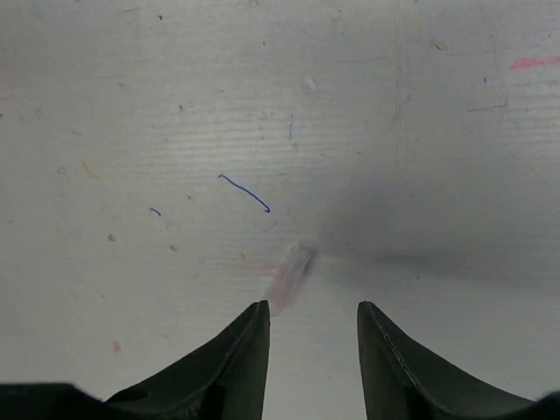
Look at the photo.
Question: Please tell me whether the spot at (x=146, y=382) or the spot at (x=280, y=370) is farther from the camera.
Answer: The spot at (x=280, y=370)

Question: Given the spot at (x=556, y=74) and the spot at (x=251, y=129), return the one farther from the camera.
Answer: The spot at (x=251, y=129)

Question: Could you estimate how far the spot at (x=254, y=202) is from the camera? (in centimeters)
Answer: About 17.2 centimetres

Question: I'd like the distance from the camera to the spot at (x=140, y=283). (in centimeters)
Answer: About 21.3 centimetres

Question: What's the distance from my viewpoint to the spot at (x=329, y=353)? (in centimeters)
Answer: About 19.2 centimetres

